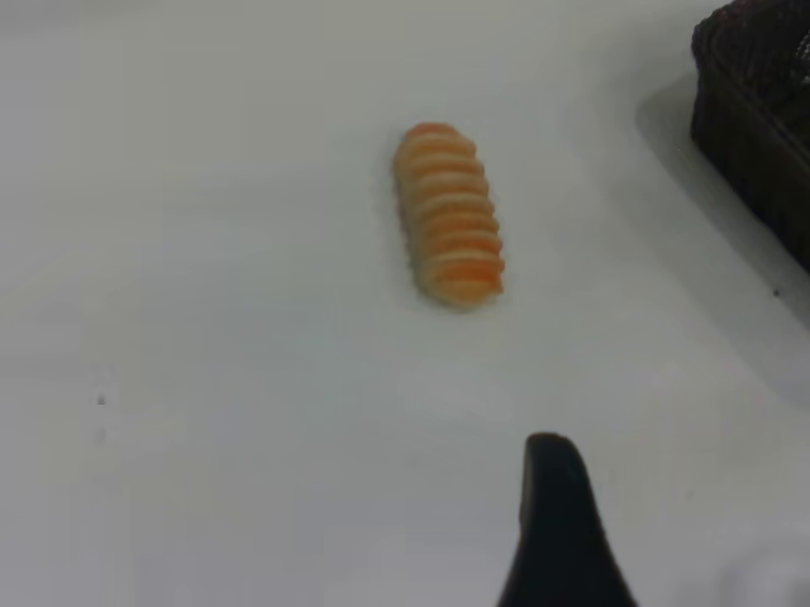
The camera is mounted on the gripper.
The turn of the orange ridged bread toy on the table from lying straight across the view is 80°.
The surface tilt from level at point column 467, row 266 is 18°.
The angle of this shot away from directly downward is 27°.
